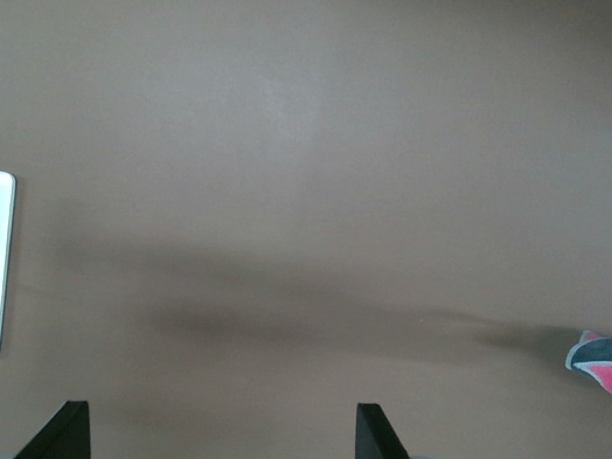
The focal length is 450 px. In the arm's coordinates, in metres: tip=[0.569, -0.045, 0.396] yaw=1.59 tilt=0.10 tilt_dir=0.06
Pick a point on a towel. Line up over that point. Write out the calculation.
Towel: pixel (606, 362)
Where the gripper would land: (243, 230)
Offset right in the picture ≈ 0.343 m
Offset up in the picture ≈ -0.108 m
Picture right, in the arm's axes = (cos(yaw), sin(yaw)) = (cos(1.59), sin(1.59)) = (-0.019, 1.000)
Picture up, in the arm's axes = (-sin(yaw), cos(yaw)) = (-1.000, -0.019)
Move = offset right × picture right + offset up × picture up = 0.343 × (-0.019, 1.000) + (-0.108) × (-1.000, -0.019) = (0.101, 0.345) m
Goal = tip + move = (0.569, -0.045) + (0.101, 0.345) = (0.670, 0.300) m
Length of the move = √(0.101² + 0.345²) = 0.359 m
Lined up to begin with (within 0.02 m)? 0.359 ≥ 0.02, so no
